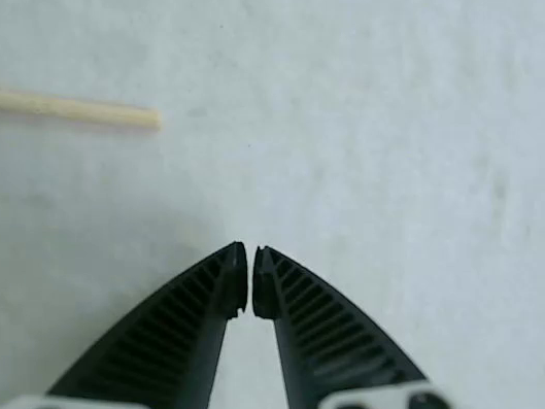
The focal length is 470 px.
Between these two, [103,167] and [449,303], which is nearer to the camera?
[103,167]

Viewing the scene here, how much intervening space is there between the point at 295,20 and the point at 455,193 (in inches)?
4.05

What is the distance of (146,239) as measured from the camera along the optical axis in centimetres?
16.0

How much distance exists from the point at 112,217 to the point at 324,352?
0.09m

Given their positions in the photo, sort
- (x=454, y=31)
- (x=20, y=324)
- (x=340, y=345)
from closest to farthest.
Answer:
(x=340, y=345) < (x=20, y=324) < (x=454, y=31)

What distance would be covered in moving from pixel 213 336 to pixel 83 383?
0.102 feet

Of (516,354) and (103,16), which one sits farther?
(516,354)

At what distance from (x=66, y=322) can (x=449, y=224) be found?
0.16 metres

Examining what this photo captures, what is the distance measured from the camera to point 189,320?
10.3 cm

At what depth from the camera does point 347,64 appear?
187mm

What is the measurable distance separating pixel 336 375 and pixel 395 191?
0.401ft

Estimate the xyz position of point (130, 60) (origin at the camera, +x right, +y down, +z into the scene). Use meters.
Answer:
(-0.048, -0.049, 0.158)

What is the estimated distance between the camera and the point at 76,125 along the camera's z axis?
15.3 cm

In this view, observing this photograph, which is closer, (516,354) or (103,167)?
(103,167)

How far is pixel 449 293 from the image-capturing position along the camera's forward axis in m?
0.21

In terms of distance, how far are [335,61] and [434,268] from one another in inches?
3.95

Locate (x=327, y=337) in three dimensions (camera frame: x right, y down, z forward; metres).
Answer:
(0.011, 0.027, 0.097)

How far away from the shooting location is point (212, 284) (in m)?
0.12

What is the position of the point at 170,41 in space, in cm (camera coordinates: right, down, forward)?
(-3.6, -5.7, 16.3)

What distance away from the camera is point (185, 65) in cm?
16.5

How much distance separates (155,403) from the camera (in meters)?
0.08

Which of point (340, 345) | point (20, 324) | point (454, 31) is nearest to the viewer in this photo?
point (340, 345)

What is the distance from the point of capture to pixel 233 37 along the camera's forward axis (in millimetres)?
171
